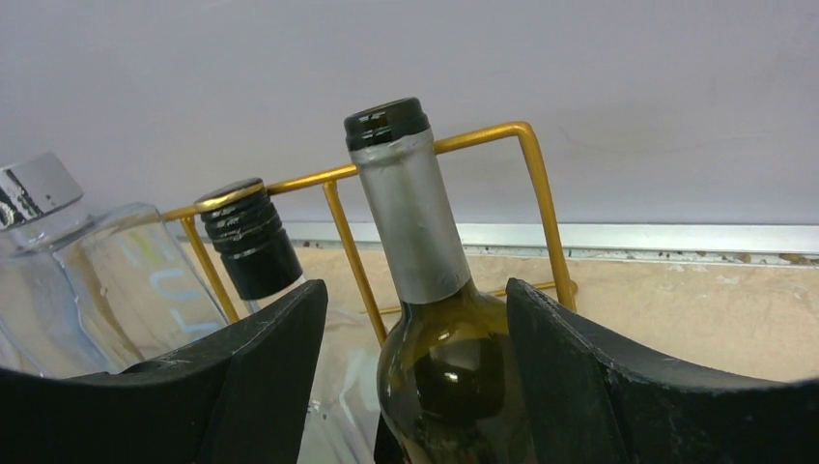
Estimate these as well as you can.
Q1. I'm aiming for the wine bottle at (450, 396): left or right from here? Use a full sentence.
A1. The wine bottle at (450, 396) lies to the gripper's right.

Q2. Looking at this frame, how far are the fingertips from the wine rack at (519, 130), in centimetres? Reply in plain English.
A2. Straight-line range from the fingertips to the wine rack at (519, 130): 7.3 cm.

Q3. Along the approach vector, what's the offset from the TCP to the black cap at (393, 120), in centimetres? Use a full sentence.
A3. The remaining forward travel before the fingers are even with the black cap at (393, 120) is 3.5 cm.

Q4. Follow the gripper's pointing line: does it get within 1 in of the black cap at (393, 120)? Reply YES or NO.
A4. NO.

